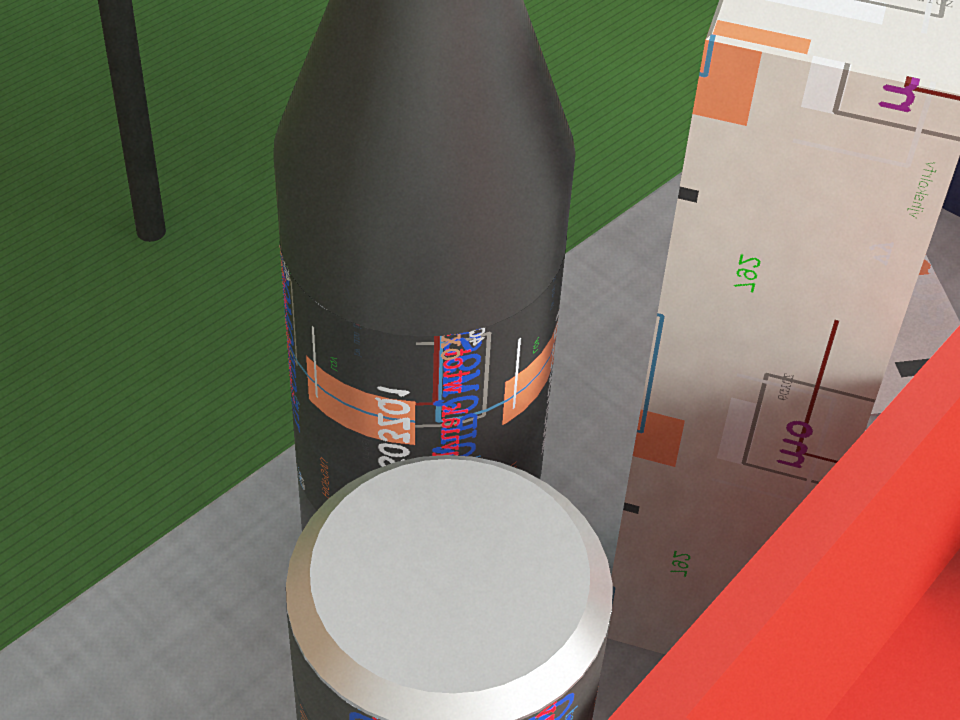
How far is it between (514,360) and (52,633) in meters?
0.149

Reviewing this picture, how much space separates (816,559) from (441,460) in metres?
0.068

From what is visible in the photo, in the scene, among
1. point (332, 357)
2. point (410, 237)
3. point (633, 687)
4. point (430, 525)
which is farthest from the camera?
point (633, 687)

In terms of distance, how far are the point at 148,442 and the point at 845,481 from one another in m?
1.148

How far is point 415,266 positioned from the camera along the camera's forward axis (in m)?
0.303

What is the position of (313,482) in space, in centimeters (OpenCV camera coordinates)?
(-3.9, 2.8, 37.4)

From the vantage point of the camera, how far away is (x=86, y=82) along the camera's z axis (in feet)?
5.578

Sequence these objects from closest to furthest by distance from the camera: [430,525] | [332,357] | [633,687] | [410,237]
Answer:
[430,525]
[410,237]
[332,357]
[633,687]

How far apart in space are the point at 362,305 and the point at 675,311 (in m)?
0.061

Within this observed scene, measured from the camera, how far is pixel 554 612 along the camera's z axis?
25.4cm

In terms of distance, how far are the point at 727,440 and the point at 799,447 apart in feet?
0.049

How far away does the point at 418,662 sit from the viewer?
0.247m

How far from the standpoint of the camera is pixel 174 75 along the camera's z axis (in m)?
1.713

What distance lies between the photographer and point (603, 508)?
435mm

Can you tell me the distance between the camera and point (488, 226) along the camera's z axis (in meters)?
0.301

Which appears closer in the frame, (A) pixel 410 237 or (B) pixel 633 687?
(A) pixel 410 237

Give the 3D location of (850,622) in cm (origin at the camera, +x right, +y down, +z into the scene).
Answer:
(7.9, 5.6, 34.4)

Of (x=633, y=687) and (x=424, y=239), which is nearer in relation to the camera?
(x=424, y=239)

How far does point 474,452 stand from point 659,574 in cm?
6.2

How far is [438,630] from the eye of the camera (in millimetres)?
251

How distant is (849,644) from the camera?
1.178 ft

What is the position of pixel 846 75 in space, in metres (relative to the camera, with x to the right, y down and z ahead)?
(0.060, -0.047, 0.265)

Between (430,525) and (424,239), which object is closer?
(430,525)
